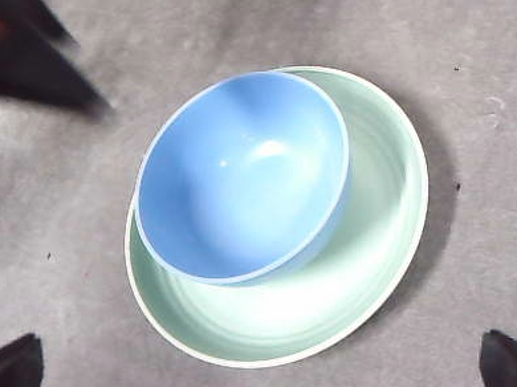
[request] How much farther forward along the approach axis is the bowl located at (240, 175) than the fingertips?
a. 28.4 cm
b. 58.2 cm
[reply] a
[request] Find the left/right offset of the bowl relative to the tips of the gripper. (in centimetres)
[reply] 1.4 cm left
[request] The plate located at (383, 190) within 10 cm of the fingers' ends?
a. No
b. Yes
[reply] a
